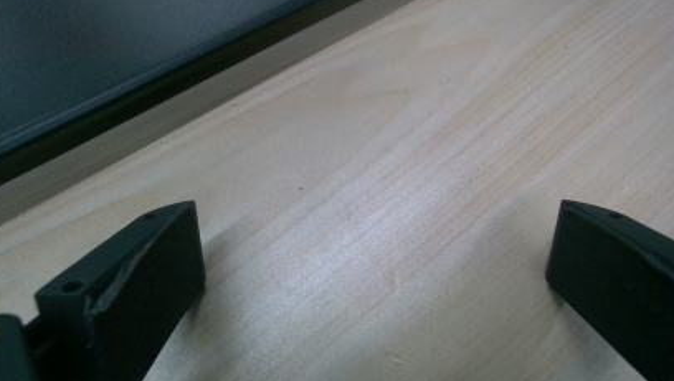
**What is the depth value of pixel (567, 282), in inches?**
3.3 inches

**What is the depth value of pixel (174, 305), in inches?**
3.2 inches

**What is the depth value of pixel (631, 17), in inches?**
6.1 inches

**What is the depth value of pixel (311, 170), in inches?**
4.9 inches

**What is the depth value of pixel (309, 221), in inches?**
4.5 inches

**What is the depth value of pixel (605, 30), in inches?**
6.0 inches

